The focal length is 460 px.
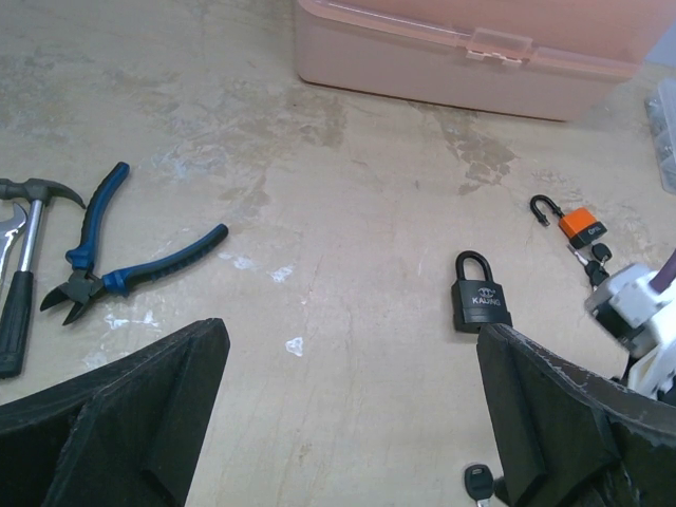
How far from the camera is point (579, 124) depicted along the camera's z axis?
63.4 cm

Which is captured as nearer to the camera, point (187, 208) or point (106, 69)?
point (187, 208)

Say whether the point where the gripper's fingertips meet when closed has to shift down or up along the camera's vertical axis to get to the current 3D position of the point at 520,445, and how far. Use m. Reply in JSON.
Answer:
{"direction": "down", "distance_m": 0.020}

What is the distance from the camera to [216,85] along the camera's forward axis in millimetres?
512

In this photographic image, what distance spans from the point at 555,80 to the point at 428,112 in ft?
0.514

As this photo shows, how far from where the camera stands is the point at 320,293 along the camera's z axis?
16.95 inches

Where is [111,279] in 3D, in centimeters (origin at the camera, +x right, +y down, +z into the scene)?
(-17.8, 2.1, 37.2)

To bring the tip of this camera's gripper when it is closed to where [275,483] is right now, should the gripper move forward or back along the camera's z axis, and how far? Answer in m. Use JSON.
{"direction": "forward", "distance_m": 0.205}

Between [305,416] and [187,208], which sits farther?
[187,208]

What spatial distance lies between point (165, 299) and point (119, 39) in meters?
0.307

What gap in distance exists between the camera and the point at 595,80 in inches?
20.97

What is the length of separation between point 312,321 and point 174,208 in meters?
0.166

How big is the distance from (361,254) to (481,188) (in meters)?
0.184

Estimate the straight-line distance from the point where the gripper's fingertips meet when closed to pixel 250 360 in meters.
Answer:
0.262

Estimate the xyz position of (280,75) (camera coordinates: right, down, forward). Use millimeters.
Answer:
(-66, -209, 541)

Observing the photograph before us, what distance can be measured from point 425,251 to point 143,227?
10.75 inches

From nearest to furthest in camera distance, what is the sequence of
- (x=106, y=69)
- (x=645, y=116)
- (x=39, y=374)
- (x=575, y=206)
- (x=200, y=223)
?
1. (x=39, y=374)
2. (x=200, y=223)
3. (x=106, y=69)
4. (x=575, y=206)
5. (x=645, y=116)

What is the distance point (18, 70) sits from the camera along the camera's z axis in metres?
0.466

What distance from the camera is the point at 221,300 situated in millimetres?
407

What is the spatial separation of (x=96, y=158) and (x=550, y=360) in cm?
45.1

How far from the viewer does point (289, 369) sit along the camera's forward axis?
393mm

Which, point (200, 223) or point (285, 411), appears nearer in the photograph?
point (285, 411)

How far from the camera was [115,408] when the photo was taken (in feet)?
0.285

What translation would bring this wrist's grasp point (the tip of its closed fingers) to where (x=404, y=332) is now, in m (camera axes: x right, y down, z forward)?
(0.059, 0.050, 0.283)

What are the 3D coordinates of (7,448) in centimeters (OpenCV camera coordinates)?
(-4.3, 2.6, 6.3)

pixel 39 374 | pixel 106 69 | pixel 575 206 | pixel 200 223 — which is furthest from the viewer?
pixel 575 206

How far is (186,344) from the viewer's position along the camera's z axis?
12.0cm
